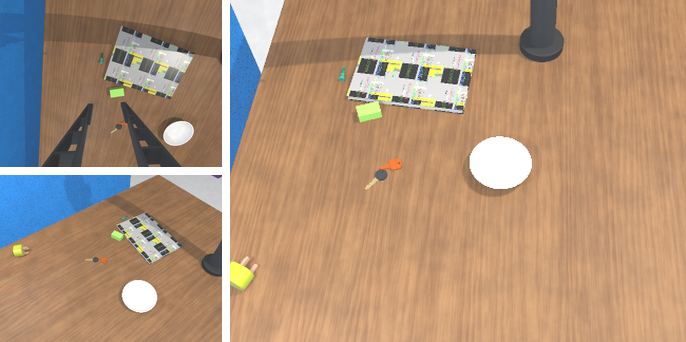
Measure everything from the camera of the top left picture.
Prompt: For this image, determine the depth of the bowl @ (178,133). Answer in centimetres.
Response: 46.1 centimetres

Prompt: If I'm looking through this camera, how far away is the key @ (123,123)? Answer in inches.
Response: 17.2 inches

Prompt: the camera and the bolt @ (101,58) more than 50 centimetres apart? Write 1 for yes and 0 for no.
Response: 0

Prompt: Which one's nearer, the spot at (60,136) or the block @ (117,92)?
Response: The block @ (117,92)

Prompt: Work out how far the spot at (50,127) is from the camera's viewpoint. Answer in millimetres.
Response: 433 millimetres

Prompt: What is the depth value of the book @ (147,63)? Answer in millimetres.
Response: 358 millimetres

